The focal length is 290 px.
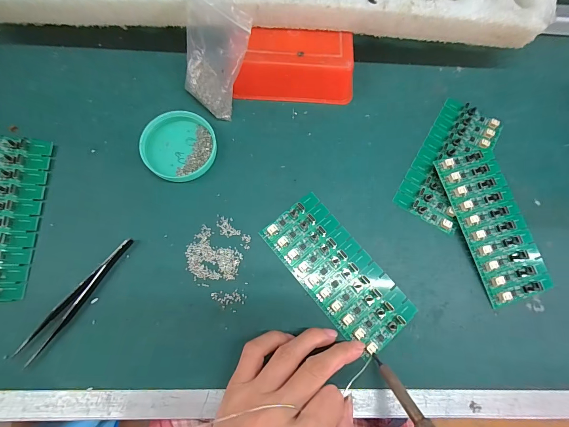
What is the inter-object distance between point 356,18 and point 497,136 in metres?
0.186

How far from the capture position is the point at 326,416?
18.5 cm

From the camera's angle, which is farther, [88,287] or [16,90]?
[16,90]

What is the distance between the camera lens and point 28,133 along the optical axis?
278mm

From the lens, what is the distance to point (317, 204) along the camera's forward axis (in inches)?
10.76

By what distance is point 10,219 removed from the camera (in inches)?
9.76

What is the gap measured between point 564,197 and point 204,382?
1.213 feet

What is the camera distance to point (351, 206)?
275 millimetres

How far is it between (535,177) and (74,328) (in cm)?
44.0

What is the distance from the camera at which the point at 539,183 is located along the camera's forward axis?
289mm

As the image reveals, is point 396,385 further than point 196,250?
No

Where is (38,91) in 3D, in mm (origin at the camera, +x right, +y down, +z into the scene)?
(-247, -123, 295)

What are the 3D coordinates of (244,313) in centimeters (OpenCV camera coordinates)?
(-3.3, 8.3, 24.5)

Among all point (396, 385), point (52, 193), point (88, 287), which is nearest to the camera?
point (396, 385)

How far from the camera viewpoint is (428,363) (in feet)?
0.787

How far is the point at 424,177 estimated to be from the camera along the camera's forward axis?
0.285 m

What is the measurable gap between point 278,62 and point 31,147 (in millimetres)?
237

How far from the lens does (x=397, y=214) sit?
27.5 cm

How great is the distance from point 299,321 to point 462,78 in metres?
0.307

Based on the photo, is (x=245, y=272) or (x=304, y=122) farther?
(x=304, y=122)

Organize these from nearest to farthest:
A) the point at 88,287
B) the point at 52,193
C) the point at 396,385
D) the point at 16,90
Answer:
the point at 396,385, the point at 88,287, the point at 52,193, the point at 16,90

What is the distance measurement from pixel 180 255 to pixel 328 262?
12.9cm

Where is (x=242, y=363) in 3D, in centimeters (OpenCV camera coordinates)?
(-3.0, 10.7, 21.0)
